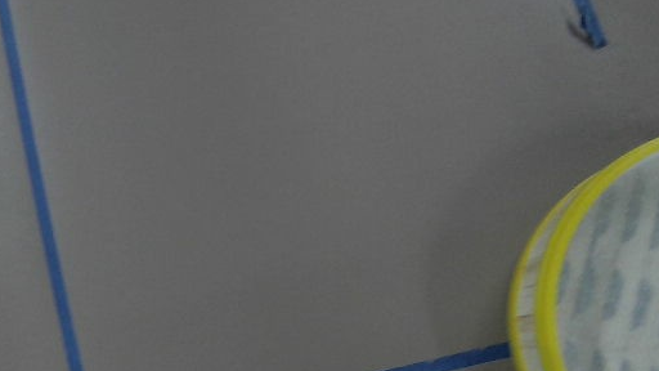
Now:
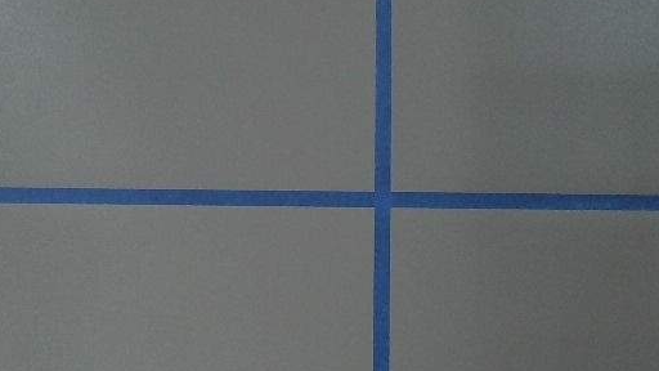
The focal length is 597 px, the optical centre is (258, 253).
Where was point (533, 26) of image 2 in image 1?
[182, 258]
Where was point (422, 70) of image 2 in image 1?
[97, 322]
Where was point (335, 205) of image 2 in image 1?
out of view
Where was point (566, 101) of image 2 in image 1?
[225, 318]
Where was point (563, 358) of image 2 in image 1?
out of view
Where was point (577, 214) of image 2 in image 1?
out of view
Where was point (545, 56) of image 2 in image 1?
[197, 282]
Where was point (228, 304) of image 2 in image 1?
out of view
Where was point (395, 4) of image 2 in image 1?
[64, 270]
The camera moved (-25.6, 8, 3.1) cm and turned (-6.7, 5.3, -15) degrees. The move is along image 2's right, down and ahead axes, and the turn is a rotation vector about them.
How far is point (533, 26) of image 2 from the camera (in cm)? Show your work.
Match in image 1: (182, 258)
Lens distortion: small
Corrected for the turn = (182, 258) rotated by (6.7, -5.3, 15) degrees = (135, 160)
Parallax in x = 135 - 533 = -398 px
Pixels from centre = 135 - 258 = -123 px
Depth = (focal length * move right - pixels from centre * move ahead) / parallax = (597 * (-25.6) - (-123) * 3.1) / (-398) = (-15283.2 - (-381.3)) / (-398) = -14901.9 / (-398) = 37.4 cm
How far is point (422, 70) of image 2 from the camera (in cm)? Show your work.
Match in image 1: (97, 322)
Lens distortion: small
Corrected for the turn = (97, 322) rotated by (6.7, -5.3, 15) degrees = (33, 201)
Parallax in x = 33 - 422 = -389 px
Pixels from centre = 33 - 258 = -225 px
Depth = (focal length * move right - pixels from centre * move ahead) / parallax = (597 * (-25.6) - (-225) * 3.1) / (-389) = (-15283.2 - (-697.5)) / (-389) = -14585.7 / (-389) = 37.5 cm
